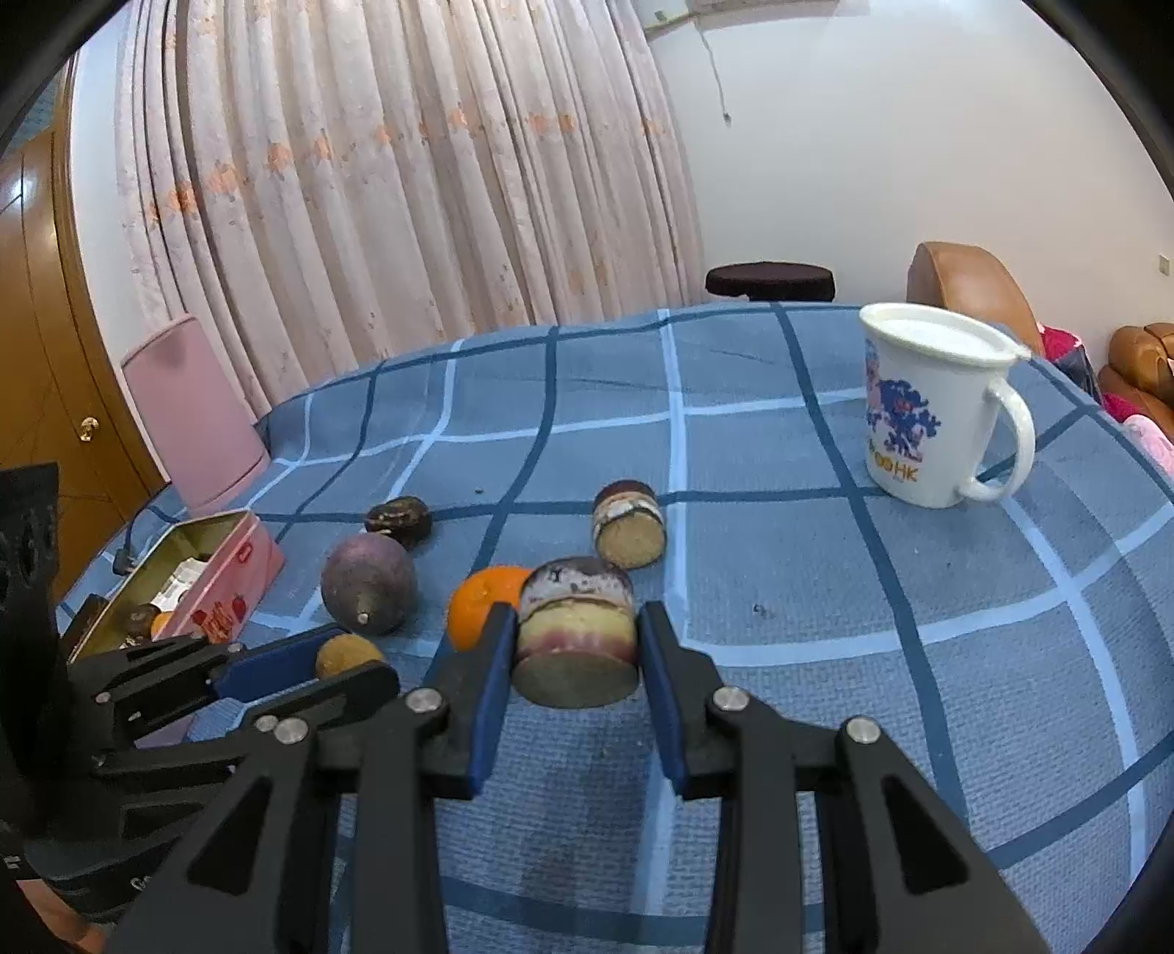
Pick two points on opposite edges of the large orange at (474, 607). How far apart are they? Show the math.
Actual size ≈ 4.0 cm
Endpoints: (447, 632), (520, 567)
Size in the image = √((520 − 447)² + (632 − 567)²) = 98 px
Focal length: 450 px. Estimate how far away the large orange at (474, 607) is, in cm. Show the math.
Distance from the camera = focal length × actual size / size in the image = 450 × 4.0 / 98 = 18.4 cm
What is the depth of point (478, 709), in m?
0.08
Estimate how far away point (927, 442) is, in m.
0.17
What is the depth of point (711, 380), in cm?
33.4
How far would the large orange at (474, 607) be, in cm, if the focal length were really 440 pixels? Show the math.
Distance from the camera = focal length × actual size / size in the image = 440 × 4.0 / 98 = 18.0 cm
